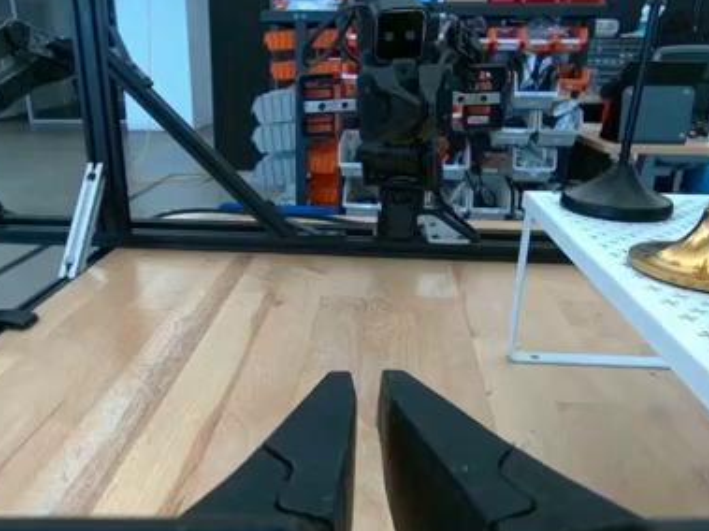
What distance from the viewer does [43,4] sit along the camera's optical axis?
424.4 cm

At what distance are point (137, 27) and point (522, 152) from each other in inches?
139.19

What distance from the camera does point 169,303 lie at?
592 millimetres

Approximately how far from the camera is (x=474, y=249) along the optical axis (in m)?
0.734

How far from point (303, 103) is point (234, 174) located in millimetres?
2029

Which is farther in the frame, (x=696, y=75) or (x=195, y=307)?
(x=696, y=75)

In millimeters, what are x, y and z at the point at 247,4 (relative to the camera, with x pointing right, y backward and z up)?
(-714, -4013, 1724)

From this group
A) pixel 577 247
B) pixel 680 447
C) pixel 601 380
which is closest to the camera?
pixel 577 247

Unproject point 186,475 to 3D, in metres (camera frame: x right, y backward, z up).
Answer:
(-0.101, -0.347, -0.125)

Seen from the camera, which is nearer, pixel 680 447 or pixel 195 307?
pixel 680 447

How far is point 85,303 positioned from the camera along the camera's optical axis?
1.921 feet

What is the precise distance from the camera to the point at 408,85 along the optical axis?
55.5 cm

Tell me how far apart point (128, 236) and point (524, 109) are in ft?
5.855

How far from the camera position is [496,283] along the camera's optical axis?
2.184ft

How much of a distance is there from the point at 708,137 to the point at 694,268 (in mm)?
2283

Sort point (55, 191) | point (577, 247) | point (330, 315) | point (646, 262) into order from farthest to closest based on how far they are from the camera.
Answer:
point (55, 191) → point (330, 315) → point (577, 247) → point (646, 262)

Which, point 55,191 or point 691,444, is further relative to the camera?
point 55,191

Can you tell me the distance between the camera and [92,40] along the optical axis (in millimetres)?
668

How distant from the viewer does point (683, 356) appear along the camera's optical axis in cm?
22.8

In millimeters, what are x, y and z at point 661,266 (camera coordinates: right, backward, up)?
(142, -293, -1)

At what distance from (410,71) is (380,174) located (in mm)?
173

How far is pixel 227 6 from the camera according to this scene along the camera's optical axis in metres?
4.078

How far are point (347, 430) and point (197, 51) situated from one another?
4.915 meters
